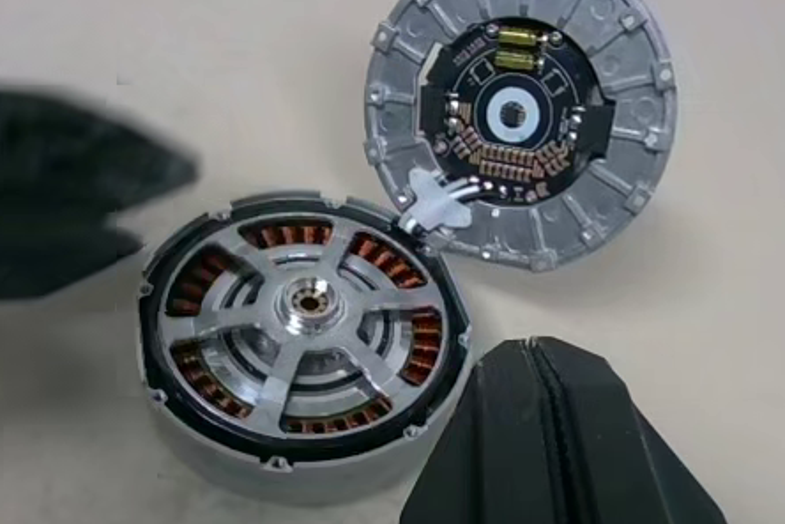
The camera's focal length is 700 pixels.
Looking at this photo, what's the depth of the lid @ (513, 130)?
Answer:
20.5 cm
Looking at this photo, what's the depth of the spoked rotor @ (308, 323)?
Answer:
19.3 cm
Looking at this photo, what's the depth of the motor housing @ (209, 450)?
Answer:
17.4 cm
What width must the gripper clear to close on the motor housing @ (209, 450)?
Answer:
8.8 cm
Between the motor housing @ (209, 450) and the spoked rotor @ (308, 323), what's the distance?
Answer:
4.2 cm
